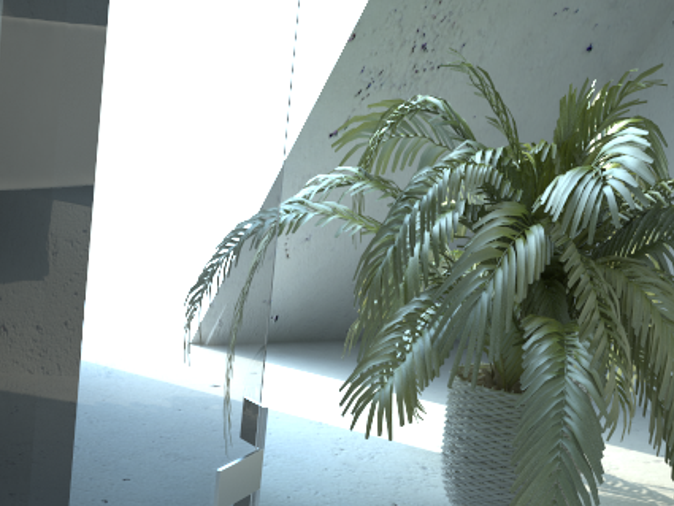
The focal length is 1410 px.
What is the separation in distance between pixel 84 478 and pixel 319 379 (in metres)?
2.57

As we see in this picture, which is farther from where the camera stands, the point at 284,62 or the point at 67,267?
the point at 284,62

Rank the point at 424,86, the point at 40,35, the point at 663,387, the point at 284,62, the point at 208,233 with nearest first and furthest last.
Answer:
the point at 40,35 → the point at 208,233 → the point at 284,62 → the point at 663,387 → the point at 424,86

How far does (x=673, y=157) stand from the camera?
147 inches

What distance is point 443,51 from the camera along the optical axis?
139 inches

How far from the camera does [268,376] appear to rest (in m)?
3.74

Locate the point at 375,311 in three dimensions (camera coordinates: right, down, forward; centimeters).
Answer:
(7, 10, 248)

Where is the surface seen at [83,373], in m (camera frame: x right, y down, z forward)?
(-0.21, 0.10, 1.17)

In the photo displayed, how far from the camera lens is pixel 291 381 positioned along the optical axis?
3708mm

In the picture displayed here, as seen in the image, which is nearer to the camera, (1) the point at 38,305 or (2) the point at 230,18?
(1) the point at 38,305

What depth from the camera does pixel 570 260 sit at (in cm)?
230

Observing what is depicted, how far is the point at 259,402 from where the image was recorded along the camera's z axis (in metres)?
1.52

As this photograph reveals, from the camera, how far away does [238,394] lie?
4.81 ft

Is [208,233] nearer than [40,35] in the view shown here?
No

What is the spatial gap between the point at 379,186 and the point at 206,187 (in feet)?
4.38

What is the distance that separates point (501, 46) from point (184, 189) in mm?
2421

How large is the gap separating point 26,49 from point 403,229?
1.36m

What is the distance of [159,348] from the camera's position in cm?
129

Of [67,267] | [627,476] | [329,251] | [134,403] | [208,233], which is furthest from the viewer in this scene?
[329,251]

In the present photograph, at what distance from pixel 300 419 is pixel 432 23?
3.32 ft

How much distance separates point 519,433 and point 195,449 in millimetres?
866

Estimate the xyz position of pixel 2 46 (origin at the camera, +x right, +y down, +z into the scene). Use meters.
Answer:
(-0.24, -0.15, 1.00)

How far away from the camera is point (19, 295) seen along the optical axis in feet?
3.50
